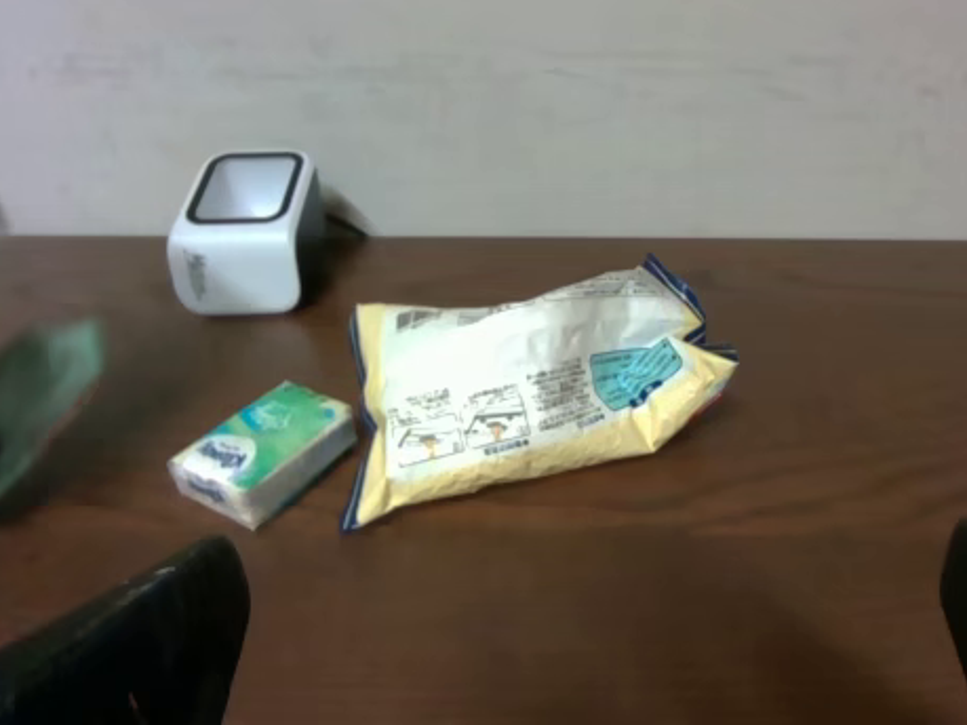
**Forward distance along the tool axis, fingertips to the large yellow bag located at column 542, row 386? Roughly is fine.**
0.22 meters

**Is the large yellow bag to the gripper's left or to its right?**
left

